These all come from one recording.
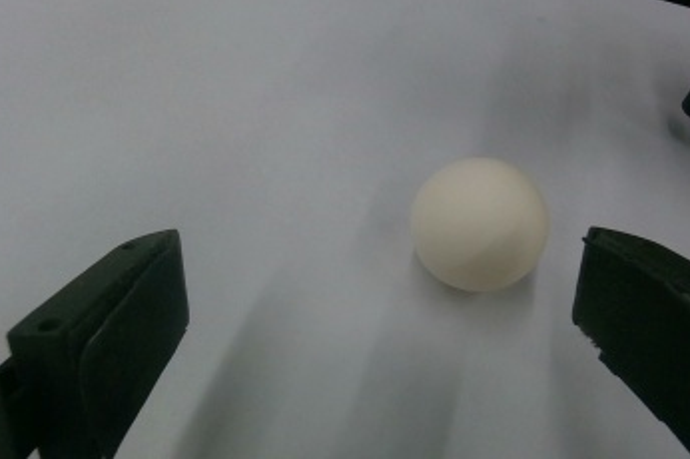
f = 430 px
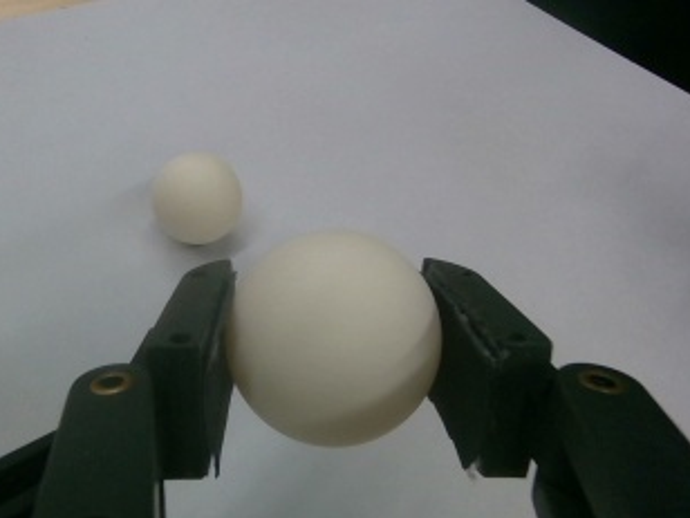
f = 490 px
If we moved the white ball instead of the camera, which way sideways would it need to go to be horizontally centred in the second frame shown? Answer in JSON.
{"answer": "right"}
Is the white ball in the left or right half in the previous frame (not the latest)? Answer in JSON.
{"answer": "right"}
